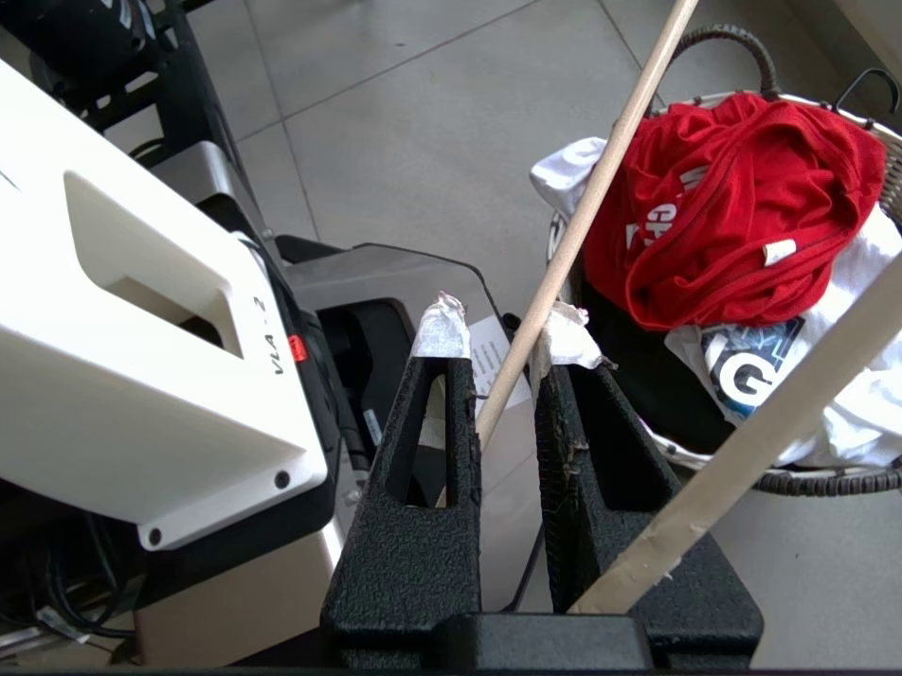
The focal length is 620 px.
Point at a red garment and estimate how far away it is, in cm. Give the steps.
Location: (789, 186)
Opposite edges: (679, 325), (787, 102)
Size in the image = sqrt((787 - 679)**2 + (325 - 102)**2) = 248 px
Physical size ~ 19.4 cm
Distance = focal length * physical size / size in the image = 620 * 19.4 / 248 = 48.5 cm
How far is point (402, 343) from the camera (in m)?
0.728
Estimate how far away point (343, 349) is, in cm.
78.9
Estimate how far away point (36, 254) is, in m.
0.250
